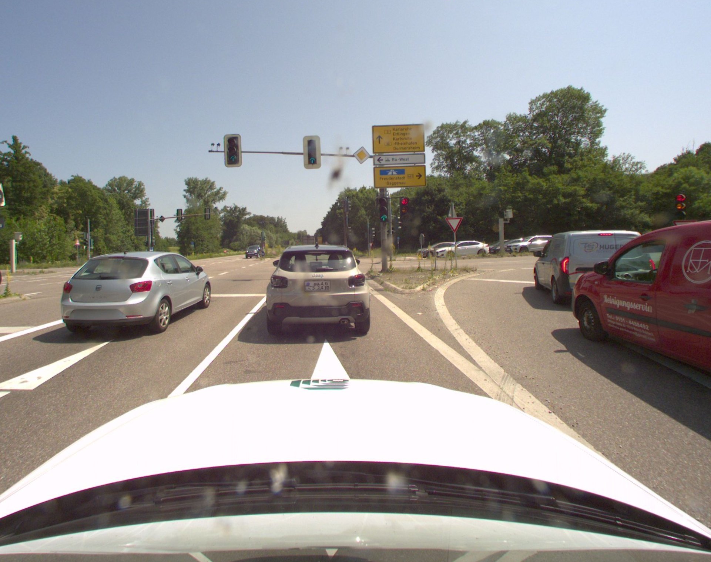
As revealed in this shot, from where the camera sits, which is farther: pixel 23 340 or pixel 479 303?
pixel 479 303

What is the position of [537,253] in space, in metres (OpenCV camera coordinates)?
(5.31, -0.88, 11.38)

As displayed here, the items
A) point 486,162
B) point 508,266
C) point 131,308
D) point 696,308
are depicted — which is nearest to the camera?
point 696,308

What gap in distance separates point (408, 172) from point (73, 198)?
79731 mm

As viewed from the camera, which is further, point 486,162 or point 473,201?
point 486,162

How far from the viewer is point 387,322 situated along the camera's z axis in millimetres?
7375

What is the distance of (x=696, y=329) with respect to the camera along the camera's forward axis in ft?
13.8

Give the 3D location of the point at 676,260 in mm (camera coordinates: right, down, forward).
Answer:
(3554, -263, 4484)

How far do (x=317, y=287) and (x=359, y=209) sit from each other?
217 ft

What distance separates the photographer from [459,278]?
15.1m

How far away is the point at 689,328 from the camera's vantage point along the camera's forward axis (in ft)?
14.0

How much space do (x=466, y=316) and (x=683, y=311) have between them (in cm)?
384

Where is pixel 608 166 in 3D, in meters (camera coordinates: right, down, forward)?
(33.85, -15.57, 51.70)

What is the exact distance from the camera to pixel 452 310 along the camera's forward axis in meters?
8.60

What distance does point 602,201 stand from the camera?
160 ft

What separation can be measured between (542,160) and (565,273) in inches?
2591

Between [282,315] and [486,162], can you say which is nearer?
[282,315]

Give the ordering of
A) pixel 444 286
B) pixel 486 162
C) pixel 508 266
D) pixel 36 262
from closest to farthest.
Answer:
pixel 444 286, pixel 508 266, pixel 36 262, pixel 486 162

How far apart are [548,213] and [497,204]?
19.4 feet

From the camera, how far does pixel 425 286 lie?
12173mm

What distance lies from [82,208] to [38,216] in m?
15.9

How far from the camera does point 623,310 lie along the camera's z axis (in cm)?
527

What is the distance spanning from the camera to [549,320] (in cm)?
757
